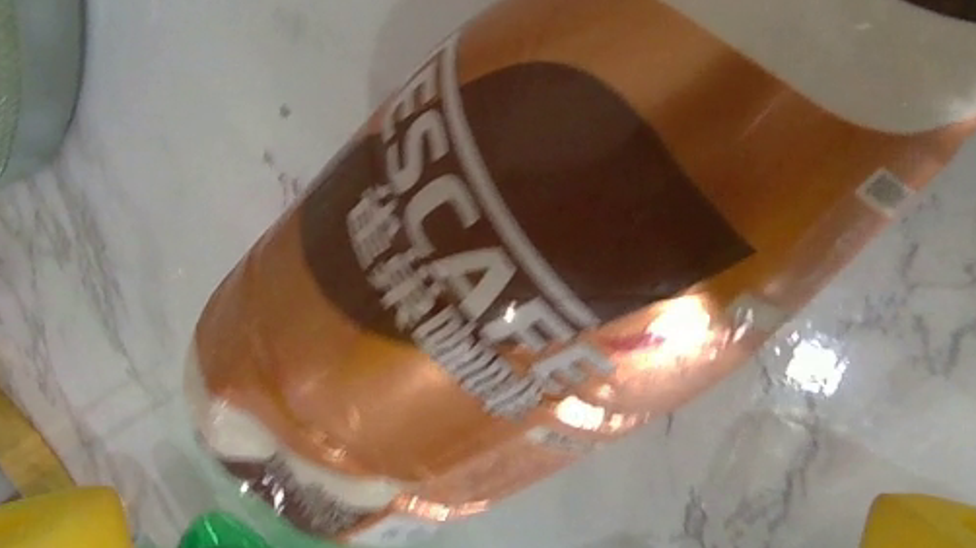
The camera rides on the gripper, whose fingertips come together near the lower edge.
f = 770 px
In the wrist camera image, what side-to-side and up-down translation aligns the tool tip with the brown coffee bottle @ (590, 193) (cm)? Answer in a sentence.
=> Move the gripper 0.9 cm right and 4.3 cm up.
